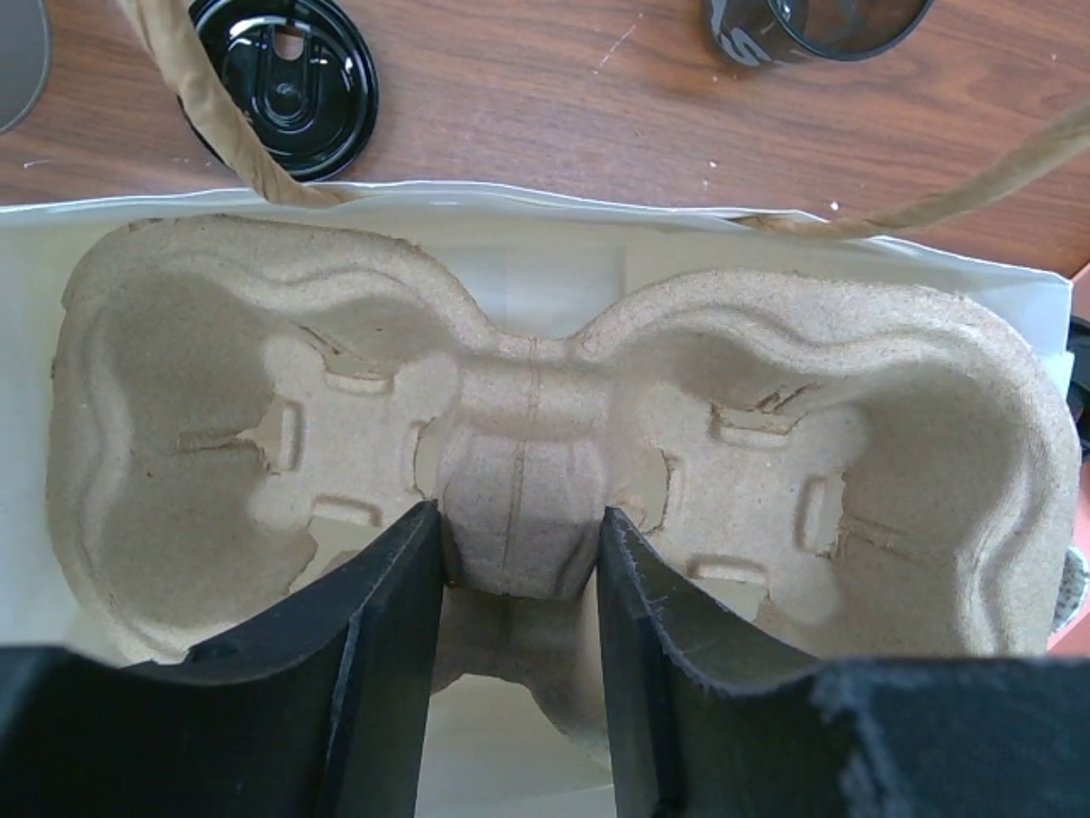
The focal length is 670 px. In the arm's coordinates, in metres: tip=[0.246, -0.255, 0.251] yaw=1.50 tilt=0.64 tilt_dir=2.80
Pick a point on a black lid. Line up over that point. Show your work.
Black lid: pixel (293, 60)
Going straight down, the gripper lands at: (519, 524)
Gap right in the picture: about -0.073 m
Gap up in the picture: about 0.149 m
Picture right, in the arm's axes = (cos(yaw), sin(yaw)) = (cos(1.50), sin(1.50)) = (0.071, 0.997)
Picture up, in the arm's axes = (-sin(yaw), cos(yaw)) = (-0.997, 0.071)
Move = gap right * picture right + gap up * picture up = -0.073 * (0.071, 0.997) + 0.149 * (-0.997, 0.071) = (-0.154, -0.062) m
New position = tip + move = (0.246, -0.255) + (-0.154, -0.062) = (0.092, -0.317) m
Distance to move = sqrt((-0.154)^2 + (-0.062)^2) = 0.166 m
Lined up already (within 0.02 m)? 0.166 >= 0.02, so no
